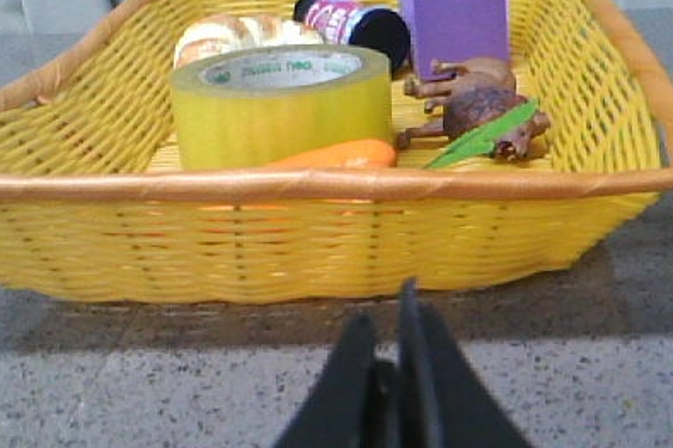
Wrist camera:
**Question:** Which way across the photo must the orange carrot be dragged so that it reaches the tape? Answer right or left.
**Answer:** Left.

**Question:** To be placed on the orange carrot, does the purple cube at [454, 4] have to go down or up in the frame?
**Answer:** Down.

**Question:** Is the yellow basket at [51, 183] farther from or closer to the camera than the purple cube at [454, 4]? State which.
**Answer:** Closer.

